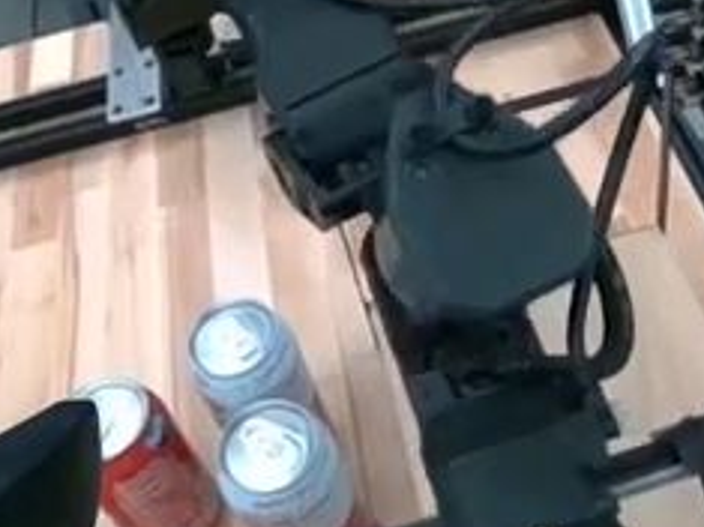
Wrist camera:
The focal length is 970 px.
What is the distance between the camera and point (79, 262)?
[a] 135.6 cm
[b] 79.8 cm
[b] 79.8 cm
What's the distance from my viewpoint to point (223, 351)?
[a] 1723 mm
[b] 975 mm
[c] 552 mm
[c] 552 mm
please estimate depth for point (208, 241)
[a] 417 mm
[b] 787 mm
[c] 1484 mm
[b] 787 mm
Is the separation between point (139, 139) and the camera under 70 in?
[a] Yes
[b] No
[a] Yes
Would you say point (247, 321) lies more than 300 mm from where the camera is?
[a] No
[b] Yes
[b] Yes
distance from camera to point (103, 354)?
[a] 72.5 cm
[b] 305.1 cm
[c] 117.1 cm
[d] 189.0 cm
[a] 72.5 cm
